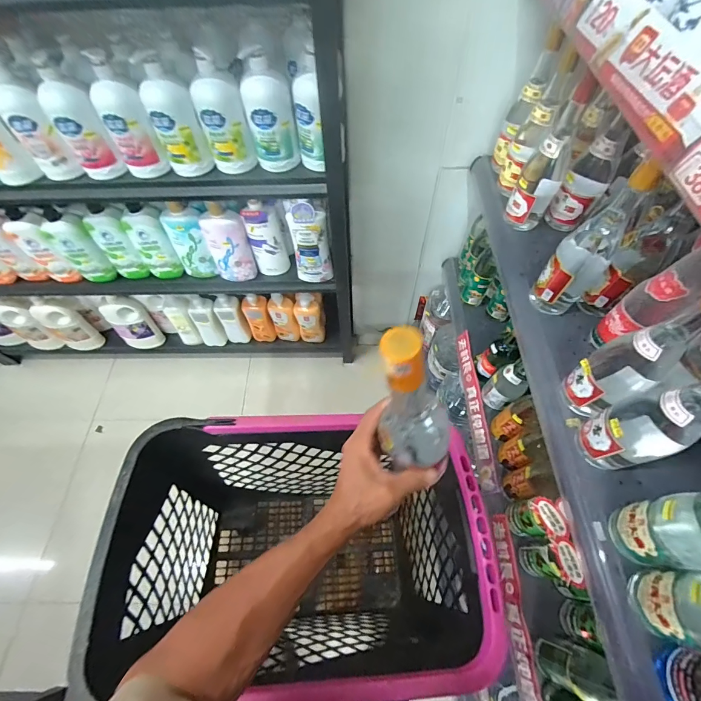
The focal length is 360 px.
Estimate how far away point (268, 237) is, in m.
0.985
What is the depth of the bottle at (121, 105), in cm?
70.6
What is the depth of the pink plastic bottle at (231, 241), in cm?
100.3
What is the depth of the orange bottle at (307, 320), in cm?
131.0
